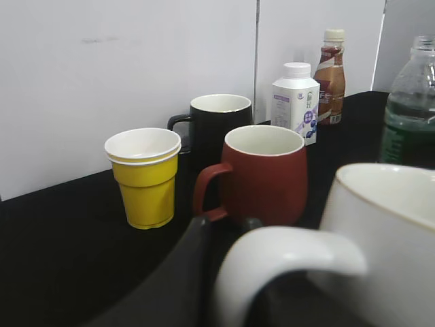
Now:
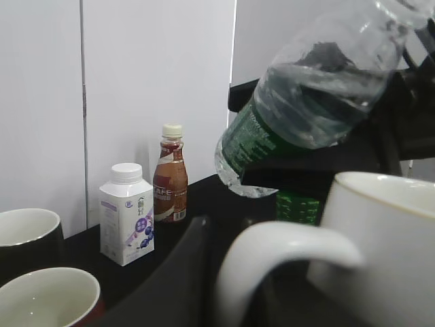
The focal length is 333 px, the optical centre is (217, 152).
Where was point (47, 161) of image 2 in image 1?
[229, 61]
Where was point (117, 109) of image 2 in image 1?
[282, 16]
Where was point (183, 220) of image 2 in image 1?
[338, 124]
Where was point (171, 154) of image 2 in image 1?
[332, 59]
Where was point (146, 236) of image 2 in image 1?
[311, 128]
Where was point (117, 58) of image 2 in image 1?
out of view
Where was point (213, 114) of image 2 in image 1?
[367, 26]
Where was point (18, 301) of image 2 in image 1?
[239, 144]
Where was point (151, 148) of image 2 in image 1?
[307, 58]
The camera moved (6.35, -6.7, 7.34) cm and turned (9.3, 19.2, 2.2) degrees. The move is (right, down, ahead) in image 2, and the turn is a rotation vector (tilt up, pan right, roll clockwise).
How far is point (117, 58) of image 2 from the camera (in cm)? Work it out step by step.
Same point in image 1: out of view, so can't triangulate
Depth by eye ≈ 52.4 cm
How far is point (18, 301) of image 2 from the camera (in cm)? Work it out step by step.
Same point in image 1: (239, 144)
Lens distortion: small
With the camera's turn undone = (239, 144) rotated by (-9.3, -19.2, -2.2) degrees = (125, 201)
Shift in x = 125 - 18 = 107 px
Pixels from centre = 125 - 217 = -92 px
Depth = (focal length × move right - pixels from centre × move ahead) / shift = (333 × 6.35 - (-92) × 7.34) / 107 = (2114.55 - (-675.28)) / 107 = 2789.83 / 107 = 26.1 cm
